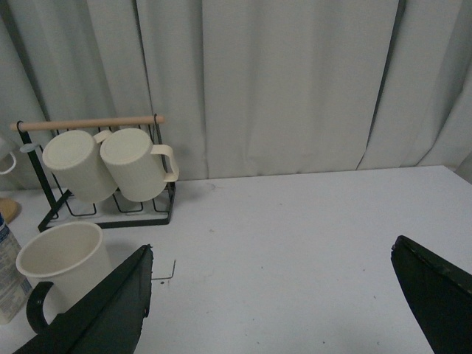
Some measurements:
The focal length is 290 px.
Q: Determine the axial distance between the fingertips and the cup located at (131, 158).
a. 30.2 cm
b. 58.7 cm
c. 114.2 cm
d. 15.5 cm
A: a.
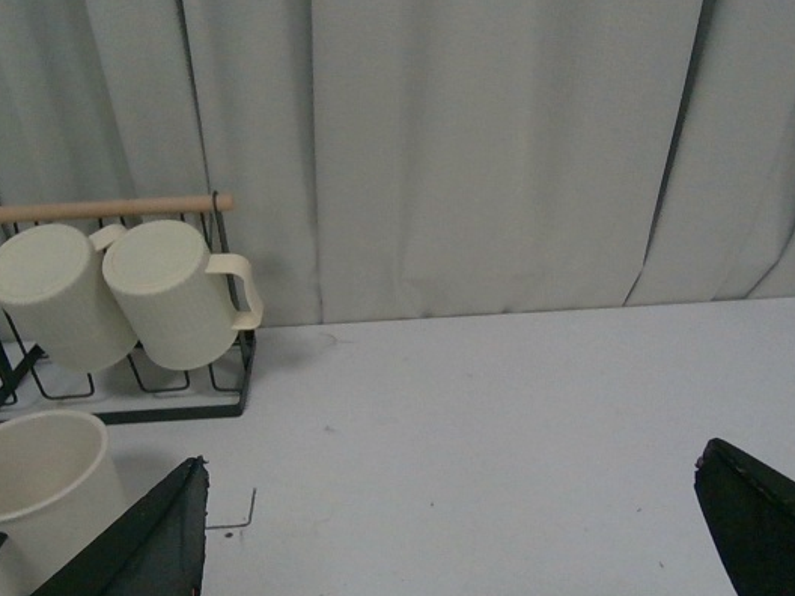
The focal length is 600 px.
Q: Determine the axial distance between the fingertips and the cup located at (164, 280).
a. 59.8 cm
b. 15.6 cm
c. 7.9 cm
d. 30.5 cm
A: d.
